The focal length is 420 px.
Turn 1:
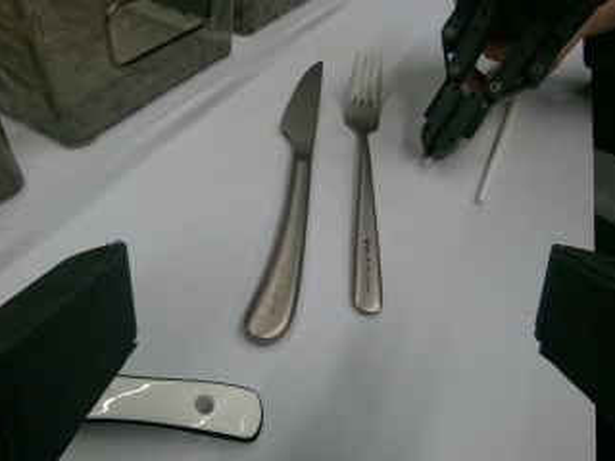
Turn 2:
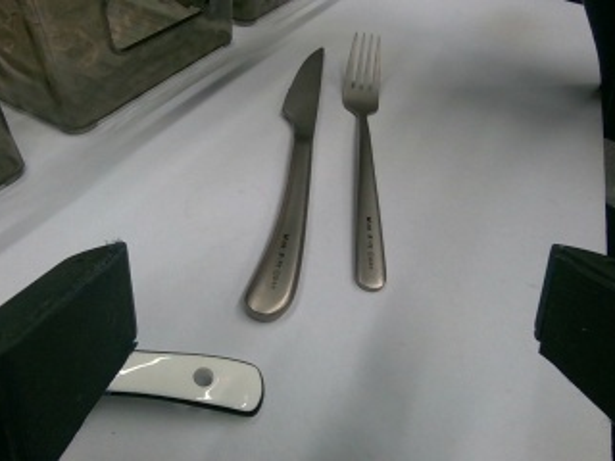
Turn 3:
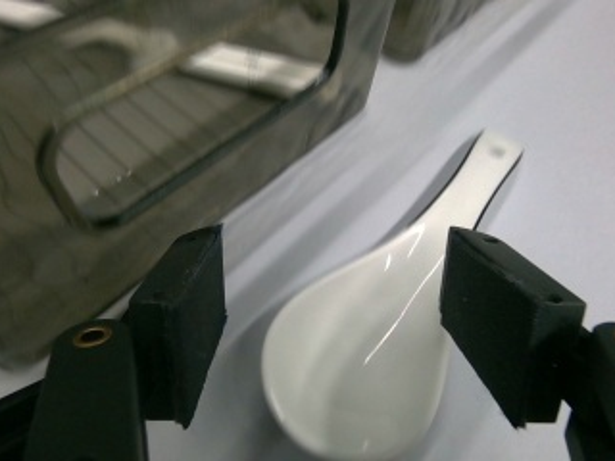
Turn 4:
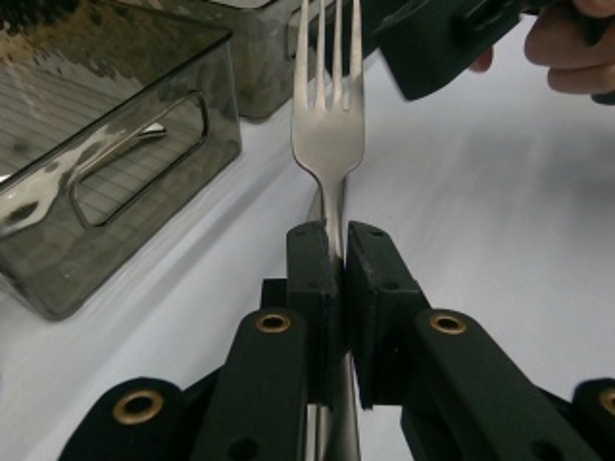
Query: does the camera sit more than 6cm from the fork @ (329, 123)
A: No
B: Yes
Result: B
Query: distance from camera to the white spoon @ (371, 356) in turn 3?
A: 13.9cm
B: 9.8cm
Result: B
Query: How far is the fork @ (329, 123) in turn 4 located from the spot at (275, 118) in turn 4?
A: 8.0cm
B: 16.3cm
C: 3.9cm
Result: B
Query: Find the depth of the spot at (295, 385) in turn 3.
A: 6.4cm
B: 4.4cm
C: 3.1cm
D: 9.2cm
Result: D
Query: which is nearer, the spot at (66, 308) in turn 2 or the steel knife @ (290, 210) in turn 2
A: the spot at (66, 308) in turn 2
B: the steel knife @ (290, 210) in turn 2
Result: A
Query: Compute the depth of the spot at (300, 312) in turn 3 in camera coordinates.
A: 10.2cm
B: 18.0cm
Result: A
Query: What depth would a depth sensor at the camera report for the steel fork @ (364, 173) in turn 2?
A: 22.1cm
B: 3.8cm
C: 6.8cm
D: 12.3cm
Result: A
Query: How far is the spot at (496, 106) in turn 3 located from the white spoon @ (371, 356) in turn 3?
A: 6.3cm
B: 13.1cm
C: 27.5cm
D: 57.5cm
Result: B
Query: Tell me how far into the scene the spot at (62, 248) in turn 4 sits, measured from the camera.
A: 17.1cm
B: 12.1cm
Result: A
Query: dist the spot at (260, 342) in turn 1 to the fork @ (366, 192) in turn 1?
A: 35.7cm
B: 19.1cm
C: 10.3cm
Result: C
